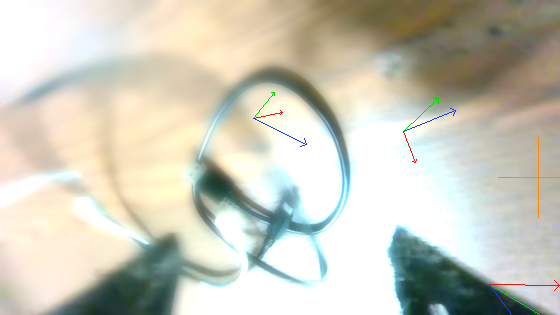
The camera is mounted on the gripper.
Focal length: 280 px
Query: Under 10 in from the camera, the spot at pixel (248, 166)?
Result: Yes.
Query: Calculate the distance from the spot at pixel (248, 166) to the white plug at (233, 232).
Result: The distance from the spot at pixel (248, 166) to the white plug at (233, 232) is 1.8 in.
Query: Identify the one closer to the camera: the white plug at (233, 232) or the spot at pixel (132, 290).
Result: Of the white plug at (233, 232) and the spot at pixel (132, 290), nearest the camera position is the spot at pixel (132, 290).
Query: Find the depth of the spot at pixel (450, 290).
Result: From where the picture was taken, the spot at pixel (450, 290) is about 2.6 in away.
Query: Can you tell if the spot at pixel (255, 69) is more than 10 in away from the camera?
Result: No.
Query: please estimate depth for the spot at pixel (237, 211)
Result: The z-distance from the camera to the spot at pixel (237, 211) is 7.9 in.
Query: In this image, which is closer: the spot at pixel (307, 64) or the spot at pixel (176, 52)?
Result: Of the two, the spot at pixel (307, 64) and the spot at pixel (176, 52), the one nearest the camera is the spot at pixel (307, 64).
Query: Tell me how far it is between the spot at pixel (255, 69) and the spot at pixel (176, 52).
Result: The segment joining the spot at pixel (255, 69) and the spot at pixel (176, 52) has a length of 2.3 in.
